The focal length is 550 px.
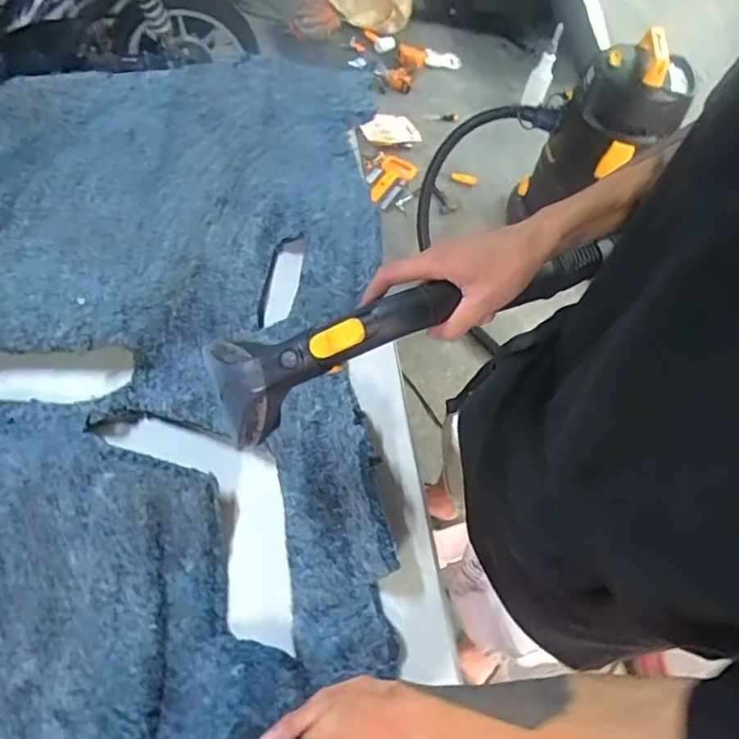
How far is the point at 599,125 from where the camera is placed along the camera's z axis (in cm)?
151.4

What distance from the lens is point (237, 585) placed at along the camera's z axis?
3.069 ft

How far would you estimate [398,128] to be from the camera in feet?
6.958

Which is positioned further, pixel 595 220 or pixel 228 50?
pixel 228 50

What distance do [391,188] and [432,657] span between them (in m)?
1.722

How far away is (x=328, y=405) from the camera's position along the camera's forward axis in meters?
0.679

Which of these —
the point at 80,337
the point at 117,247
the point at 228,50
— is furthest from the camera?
the point at 228,50

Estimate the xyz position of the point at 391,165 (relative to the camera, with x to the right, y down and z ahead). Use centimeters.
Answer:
(8.0, -74.9, 203.8)

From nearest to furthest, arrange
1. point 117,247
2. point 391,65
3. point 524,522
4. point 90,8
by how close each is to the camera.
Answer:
1. point 524,522
2. point 117,247
3. point 90,8
4. point 391,65

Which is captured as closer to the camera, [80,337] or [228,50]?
[80,337]

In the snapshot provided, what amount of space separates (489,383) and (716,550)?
0.379 meters

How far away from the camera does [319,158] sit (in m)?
0.899

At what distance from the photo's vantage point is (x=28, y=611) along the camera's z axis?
55.3 cm

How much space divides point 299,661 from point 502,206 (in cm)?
187.2

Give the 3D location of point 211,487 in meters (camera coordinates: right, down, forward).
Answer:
(-0.171, 0.129, 0.601)

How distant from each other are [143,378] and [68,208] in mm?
321

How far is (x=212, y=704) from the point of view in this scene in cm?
50.3

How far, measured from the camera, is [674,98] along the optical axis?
1424 millimetres

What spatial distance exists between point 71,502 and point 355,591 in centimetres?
30.8

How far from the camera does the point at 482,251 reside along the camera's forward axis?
0.437m

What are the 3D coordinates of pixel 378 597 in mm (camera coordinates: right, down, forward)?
(10, 238, 576)

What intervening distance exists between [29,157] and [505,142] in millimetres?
1573
